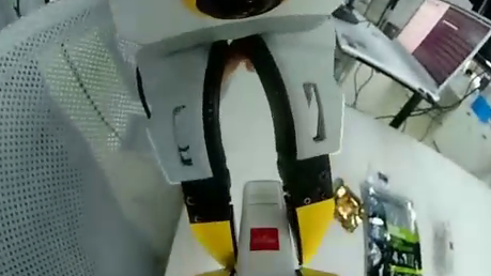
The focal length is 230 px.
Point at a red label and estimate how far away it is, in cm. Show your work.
Position in the image: (264, 239)
Edges: (250, 239), (278, 239)
Size in pixels = 278 - 250 = 28 px
Physical size: about 1.4 cm
Depth = focal length * physical size / size in pixels = 230 * 1.4 / 28 = 11.5 cm
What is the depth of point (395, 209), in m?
0.32
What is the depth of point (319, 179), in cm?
10.8
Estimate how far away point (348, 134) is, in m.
0.39
